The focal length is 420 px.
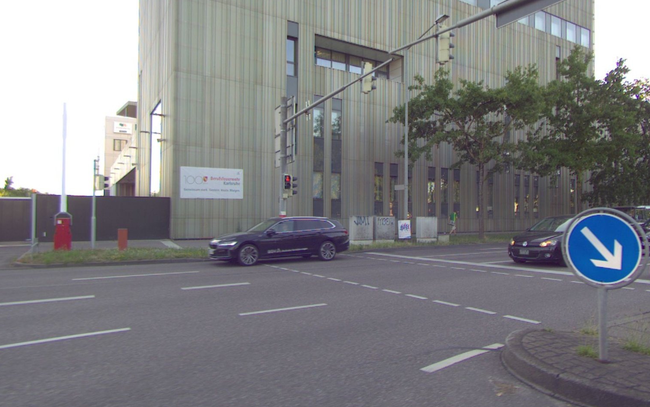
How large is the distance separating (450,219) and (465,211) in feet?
18.9

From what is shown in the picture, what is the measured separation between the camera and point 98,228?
69.1ft

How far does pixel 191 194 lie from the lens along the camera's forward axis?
2277 cm

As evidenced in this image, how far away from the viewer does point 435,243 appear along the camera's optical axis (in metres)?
20.4

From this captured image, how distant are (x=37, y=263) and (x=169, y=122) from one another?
11140 mm

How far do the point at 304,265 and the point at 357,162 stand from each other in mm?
16477

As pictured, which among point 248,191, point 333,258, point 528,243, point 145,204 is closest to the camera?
point 528,243

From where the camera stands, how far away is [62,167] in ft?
53.7

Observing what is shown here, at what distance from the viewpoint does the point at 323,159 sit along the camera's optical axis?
26.8 meters

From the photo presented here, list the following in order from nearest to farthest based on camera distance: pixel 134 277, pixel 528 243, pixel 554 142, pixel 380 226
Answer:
pixel 134 277
pixel 528 243
pixel 380 226
pixel 554 142

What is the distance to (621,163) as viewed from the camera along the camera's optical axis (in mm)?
30319

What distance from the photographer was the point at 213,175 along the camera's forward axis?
23.3 m

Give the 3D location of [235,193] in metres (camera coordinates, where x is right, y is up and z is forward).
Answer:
(-5.04, 0.54, 23.94)

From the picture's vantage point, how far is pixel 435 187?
31.7m

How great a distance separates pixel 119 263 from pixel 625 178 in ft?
114

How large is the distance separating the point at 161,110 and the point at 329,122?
32.8 feet

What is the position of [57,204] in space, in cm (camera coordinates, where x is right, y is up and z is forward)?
(-1009, -5, 1625)

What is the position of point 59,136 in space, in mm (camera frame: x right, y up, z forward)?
(-10085, 2435, 16324)

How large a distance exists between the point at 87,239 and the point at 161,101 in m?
8.68

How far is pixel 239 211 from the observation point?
2412 cm

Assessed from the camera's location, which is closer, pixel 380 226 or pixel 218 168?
pixel 380 226

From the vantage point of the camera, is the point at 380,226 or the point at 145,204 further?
the point at 145,204

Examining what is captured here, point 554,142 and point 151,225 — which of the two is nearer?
point 151,225
